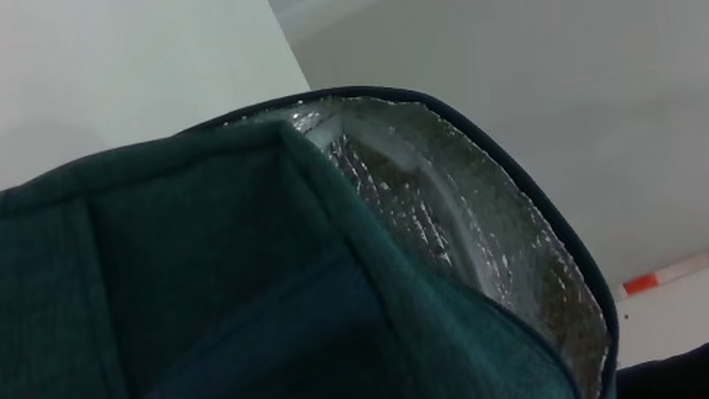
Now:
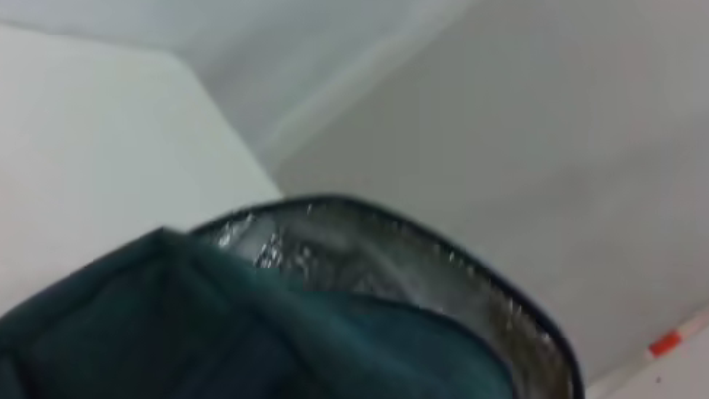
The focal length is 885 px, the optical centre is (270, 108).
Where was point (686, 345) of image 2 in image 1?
[662, 289]
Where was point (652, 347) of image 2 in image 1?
[627, 285]
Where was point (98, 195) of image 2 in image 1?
[114, 35]
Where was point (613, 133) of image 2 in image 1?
[644, 70]
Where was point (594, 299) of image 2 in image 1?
[584, 229]
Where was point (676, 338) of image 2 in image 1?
[652, 281]
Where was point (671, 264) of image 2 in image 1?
[669, 209]
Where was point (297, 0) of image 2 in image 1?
out of view
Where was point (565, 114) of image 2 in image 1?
[599, 42]
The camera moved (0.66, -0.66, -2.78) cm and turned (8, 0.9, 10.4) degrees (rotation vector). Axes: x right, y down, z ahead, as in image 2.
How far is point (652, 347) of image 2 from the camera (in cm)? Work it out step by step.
In image 1: (627, 285)
Lens distortion: small
Corrected for the turn = (627, 285) rotated by (-8, -0.9, -10.4) degrees = (661, 346)
Disparity in x = 661 − 652 = 9 px, too small to triangulate
Depth by eye ≈ 142.4 cm
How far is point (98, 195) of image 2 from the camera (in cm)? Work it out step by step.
In image 1: (114, 35)
Lens distortion: small
Corrected for the turn = (114, 35) rotated by (-8, -0.9, -10.4) degrees = (100, 189)
Disparity in y = 189 − 195 = -6 px, too small to triangulate
Depth by eye ≈ 53.6 cm
